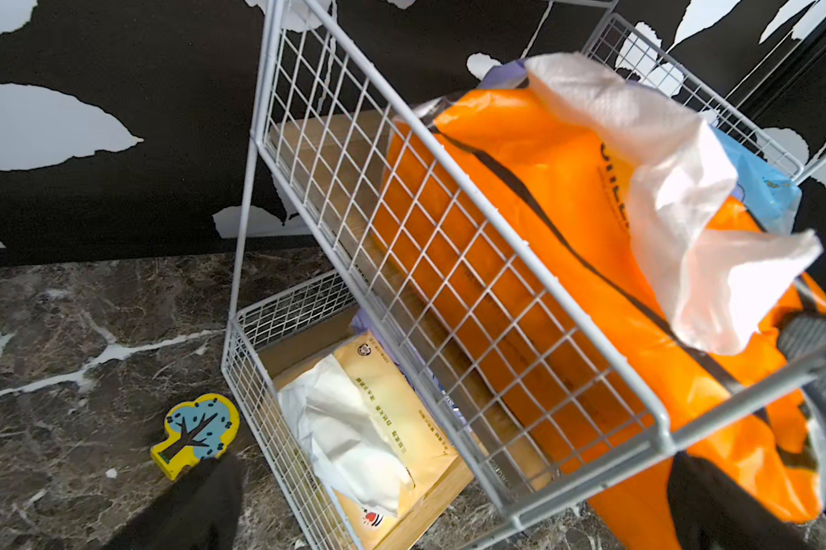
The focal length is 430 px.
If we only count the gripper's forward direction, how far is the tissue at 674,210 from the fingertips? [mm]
50 millimeters.

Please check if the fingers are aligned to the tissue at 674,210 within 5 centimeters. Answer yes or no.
No.

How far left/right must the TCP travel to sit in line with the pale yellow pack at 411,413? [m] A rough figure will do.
0.04 meters to the left.

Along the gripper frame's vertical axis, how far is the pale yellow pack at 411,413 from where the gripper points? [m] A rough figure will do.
0.18 meters down.

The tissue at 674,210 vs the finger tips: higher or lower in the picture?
Higher.

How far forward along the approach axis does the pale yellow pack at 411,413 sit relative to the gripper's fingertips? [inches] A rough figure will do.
7 inches.

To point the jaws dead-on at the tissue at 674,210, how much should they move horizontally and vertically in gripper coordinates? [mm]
60 millimeters to the right, then 39 millimeters up.

